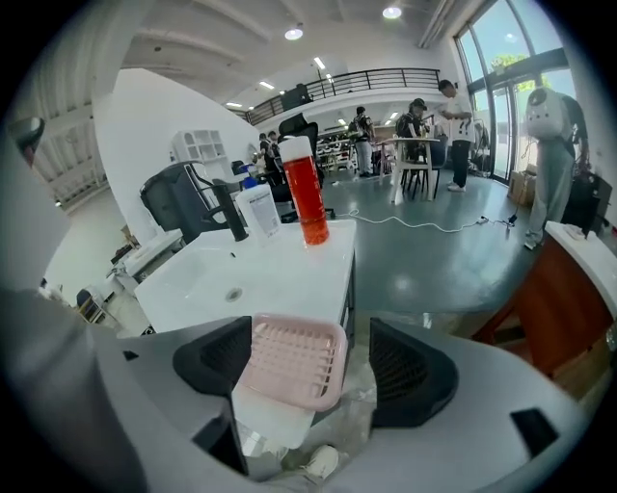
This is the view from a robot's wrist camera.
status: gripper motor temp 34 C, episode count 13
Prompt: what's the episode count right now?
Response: The episode count is 13.

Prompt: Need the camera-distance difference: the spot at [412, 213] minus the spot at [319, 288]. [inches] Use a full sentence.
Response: Taking the spot at [319, 288] as the reference, the spot at [412, 213] is farther away by 42.0 inches.

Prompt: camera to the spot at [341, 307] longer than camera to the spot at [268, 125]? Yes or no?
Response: no

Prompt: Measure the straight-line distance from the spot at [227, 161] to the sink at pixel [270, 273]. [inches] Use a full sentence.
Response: The estimated distance from the sink at pixel [270, 273] to the spot at [227, 161] is 137.3 inches.

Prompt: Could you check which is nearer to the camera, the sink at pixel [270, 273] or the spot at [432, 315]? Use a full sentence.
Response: In this photo, of the sink at pixel [270, 273] and the spot at [432, 315], the one closer to the camera is the sink at pixel [270, 273].

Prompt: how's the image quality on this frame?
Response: Bright, slightly soft, strong fisheye distortion

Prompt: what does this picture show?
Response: A wide-angle gripper view of a pink slotted tray in front of a white sink, with people in a large bright workspace behind.

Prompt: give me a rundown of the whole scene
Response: A gripper with dark pads is in the foreground around a pale pink slotted tray, with a white sink just beyond it holding a couple of bottles. Behind that is a big open room with a grey-green floor, where several people stand or sit near tables. There's a railed upper level at the back and tall windows on the right.

